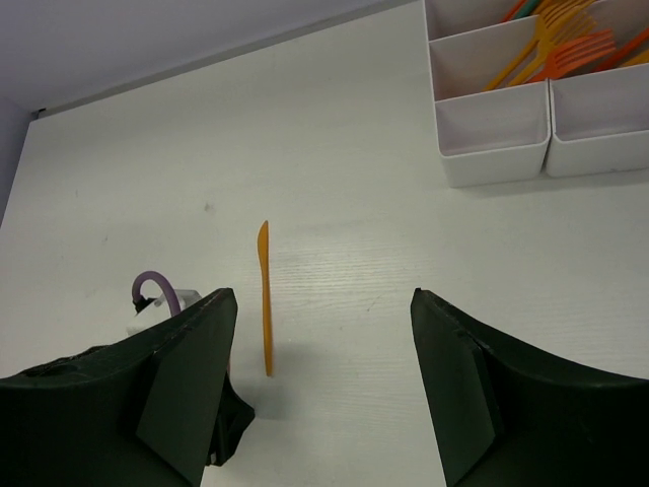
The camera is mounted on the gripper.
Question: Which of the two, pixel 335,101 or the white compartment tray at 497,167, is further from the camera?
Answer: Pixel 335,101 is further.

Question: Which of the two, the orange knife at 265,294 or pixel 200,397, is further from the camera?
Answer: The orange knife at 265,294 is further.

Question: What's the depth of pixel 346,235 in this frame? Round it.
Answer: Approximately 46cm.

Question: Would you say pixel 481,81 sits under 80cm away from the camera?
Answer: Yes.

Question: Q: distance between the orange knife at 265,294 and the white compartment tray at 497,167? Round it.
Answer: Somewhere around 29cm.

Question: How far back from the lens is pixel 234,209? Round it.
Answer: 54cm, roughly.

